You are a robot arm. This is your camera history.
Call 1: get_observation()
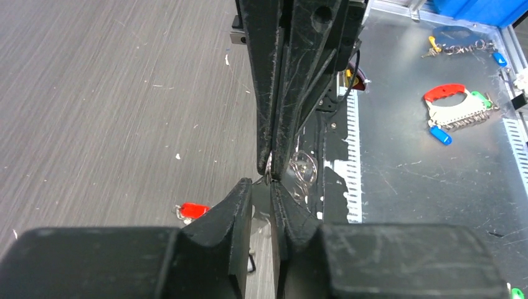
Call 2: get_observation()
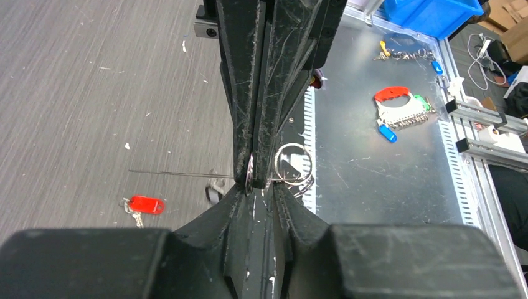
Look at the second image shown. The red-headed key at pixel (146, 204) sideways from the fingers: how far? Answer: 16.6 cm left
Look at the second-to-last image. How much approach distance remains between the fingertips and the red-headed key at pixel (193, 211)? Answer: 11.1 cm
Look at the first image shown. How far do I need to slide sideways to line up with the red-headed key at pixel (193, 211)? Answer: 10.5 cm left
